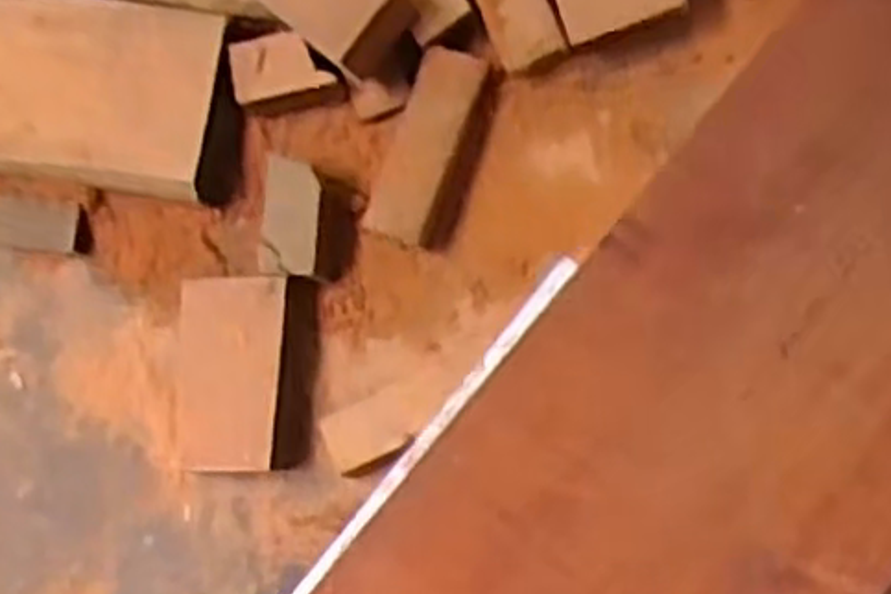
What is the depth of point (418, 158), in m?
1.073
